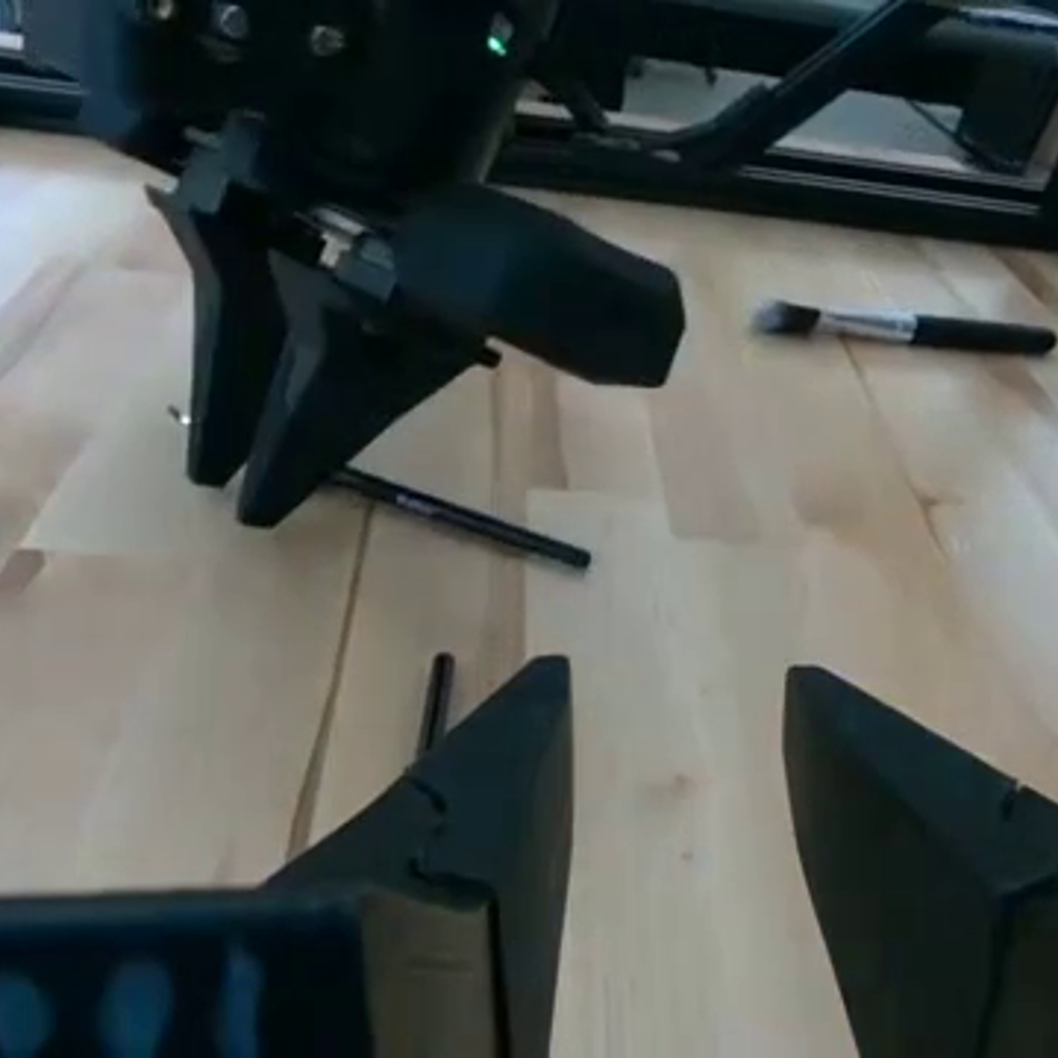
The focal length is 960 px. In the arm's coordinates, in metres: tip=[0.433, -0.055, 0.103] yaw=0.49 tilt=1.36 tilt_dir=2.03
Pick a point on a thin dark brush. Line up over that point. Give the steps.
Thin dark brush: at (480, 530)
Where the gripper would land: below the image
Error right in the image ~ -0.035 m
Error up in the image ~ 0.150 m
Image right, in the arm's axes = (cos(yaw), sin(yaw)) = (cos(0.49), sin(0.49)) = (0.882, 0.471)
Image up, in the arm's axes = (-sin(yaw), cos(yaw)) = (-0.471, 0.882)
Move = error right * image right + error up * image up = -0.035 * (0.882, 0.471) + 0.150 * (-0.471, 0.882) = (-0.102, 0.116) m
Goal = tip + move = (0.433, -0.055) + (-0.102, 0.116) = (0.331, 0.061) m
Length of the move = sqrt((-0.102)**2 + 0.116**2) = 0.154 m
Lined up already (within 0.02 m)? 0.154 >= 0.02, so no
